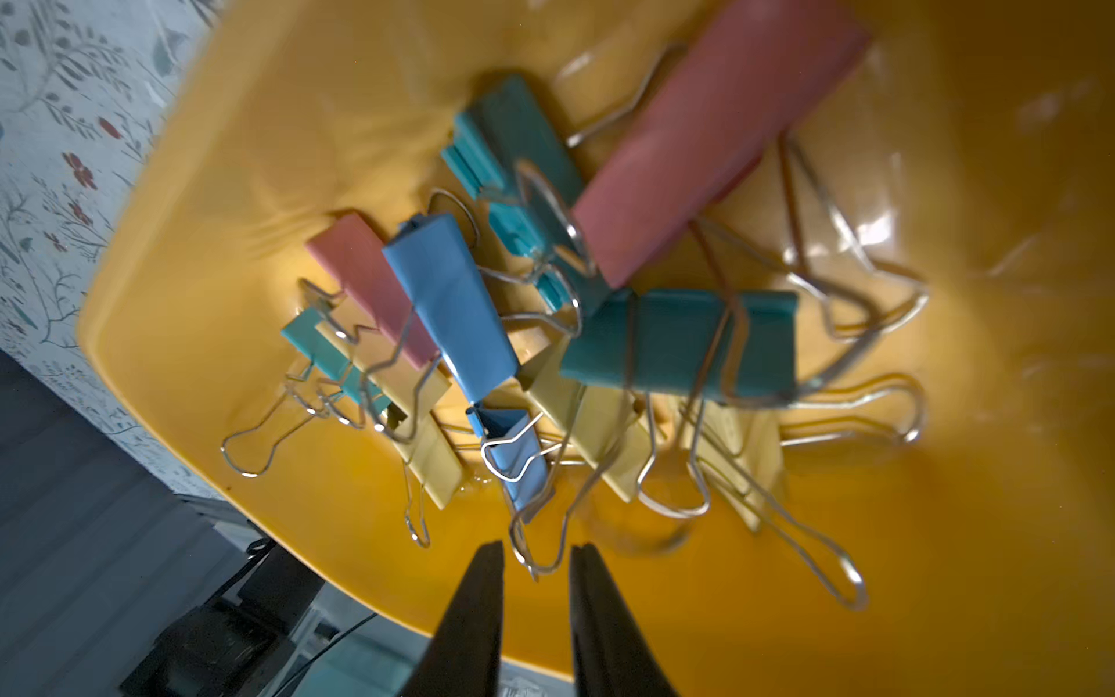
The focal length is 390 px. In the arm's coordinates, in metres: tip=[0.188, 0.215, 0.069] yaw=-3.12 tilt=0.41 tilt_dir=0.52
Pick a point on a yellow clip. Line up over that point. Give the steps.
Yellow clip: at (551, 390)
Going straight down, the gripper lands at: (603, 394)
Gap right in the image ≈ -0.015 m
Gap up in the image ≈ 0.009 m
Image right, in the arm's axes = (cos(yaw), sin(yaw)) = (cos(-3.12), sin(-3.12)) = (-1.000, -0.022)
Image up, in the arm's axes = (-sin(yaw), cos(yaw)) = (0.022, -1.000)
Move = gap right × image right + gap up × image up = -0.015 × (-1.000, -0.022) + 0.009 × (0.022, -1.000) = (0.015, -0.009) m
Goal = tip + move = (0.188, 0.215) + (0.015, -0.009) = (0.203, 0.206) m
Distance to move = √(0.015² + (-0.009)²) = 0.017 m
Lined up already (within 0.02 m)? 0.017 < 0.02, so yes
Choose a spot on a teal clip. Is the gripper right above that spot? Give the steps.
Teal clip: at (675, 315)
Going straight down, the gripper lands at: (603, 394)
Gap right in the image ≈ 0.017 m
Gap up in the image ≈ 0.044 m
Image right, in the arm's axes = (cos(yaw), sin(yaw)) = (cos(-3.12), sin(-3.12)) = (-1.000, -0.022)
Image up, in the arm's axes = (-sin(yaw), cos(yaw)) = (0.022, -1.000)
Move = gap right × image right + gap up × image up = 0.017 × (-1.000, -0.022) + 0.044 × (0.022, -1.000) = (-0.016, -0.044) m
Goal = tip + move = (0.188, 0.215) + (-0.016, -0.044) = (0.172, 0.171) m
Distance to move = √((-0.016)² + (-0.044)²) = 0.047 m
Lined up (within 0.02 m)? 0.047 ≥ 0.02, so no
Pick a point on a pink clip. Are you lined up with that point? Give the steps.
Pink clip: at (772, 54)
Going straight down, the gripper lands at: (603, 394)
Gap right in the image ≈ 0.022 m
Gap up in the image ≈ 0.095 m
Image right, in the arm's axes = (cos(yaw), sin(yaw)) = (cos(-3.12), sin(-3.12)) = (-1.000, -0.022)
Image up, in the arm's axes = (-sin(yaw), cos(yaw)) = (0.022, -1.000)
Move = gap right × image right + gap up × image up = 0.022 × (-1.000, -0.022) + 0.095 × (0.022, -1.000) = (-0.020, -0.095) m
Goal = tip + move = (0.188, 0.215) + (-0.020, -0.095) = (0.168, 0.120) m
Distance to move = √((-0.020)² + (-0.095)²) = 0.097 m
Lined up (within 0.02 m)? 0.097 ≥ 0.02, so no
